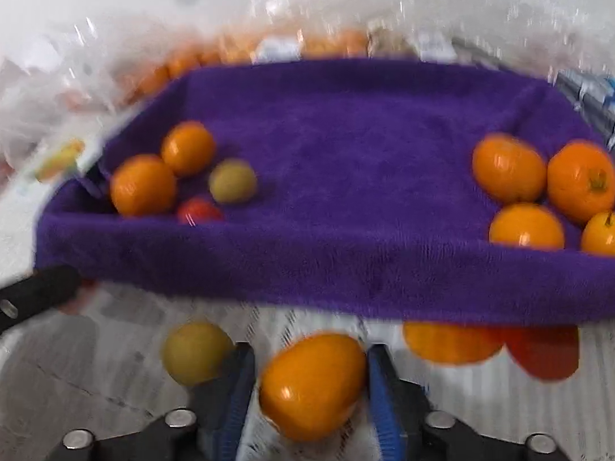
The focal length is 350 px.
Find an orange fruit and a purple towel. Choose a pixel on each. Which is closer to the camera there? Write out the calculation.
Orange fruit: pixel (312, 386), depth ≈ 9.7 cm
Purple towel: pixel (361, 270), depth ≈ 12.5 cm
Depths: 9.7 < 12.5
Closer to the camera: orange fruit
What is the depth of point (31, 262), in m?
0.194
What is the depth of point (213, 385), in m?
0.093
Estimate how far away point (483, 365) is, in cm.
12.1
